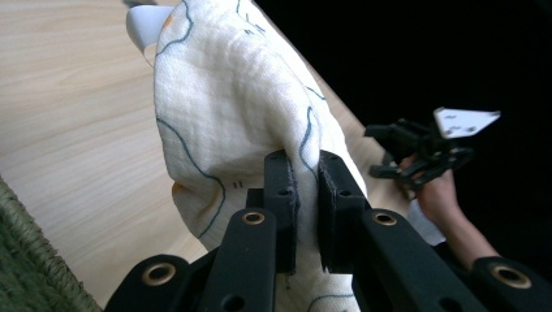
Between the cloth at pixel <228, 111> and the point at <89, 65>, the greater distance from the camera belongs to the point at <89, 65>.
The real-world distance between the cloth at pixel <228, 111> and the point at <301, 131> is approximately 1.4 inches.
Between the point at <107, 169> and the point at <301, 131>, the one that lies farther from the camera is the point at <107, 169>.
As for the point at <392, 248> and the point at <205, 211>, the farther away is the point at <205, 211>.
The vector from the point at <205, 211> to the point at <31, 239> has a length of 2.8 inches.
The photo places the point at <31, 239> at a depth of 4.6 inches.
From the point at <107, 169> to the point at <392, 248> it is 10.6 inches.
